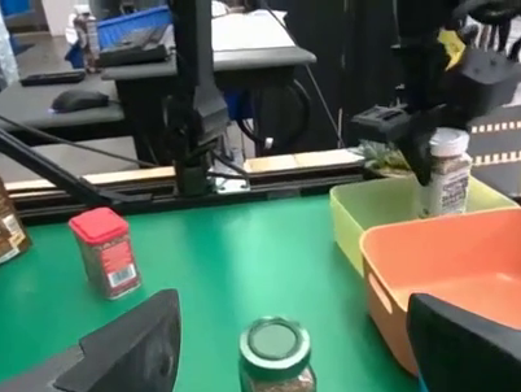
How far should the hand move laterally to line up with the red paprika tin at (99, 226)?
Left 18.3 centimetres
What two moves in the plane perpendicular to the gripper's axis would put the TCP in line with the green-lidded jar at (274, 365)?
Left 0.2 centimetres, down 10.2 centimetres
how far is the green-lidded jar at (274, 365) in front of gripper along the direction its pointing
10.8 centimetres
What is the forward (approach-axis) distance from the jaw tips to the red paprika tin at (99, 226)?
32.7 centimetres
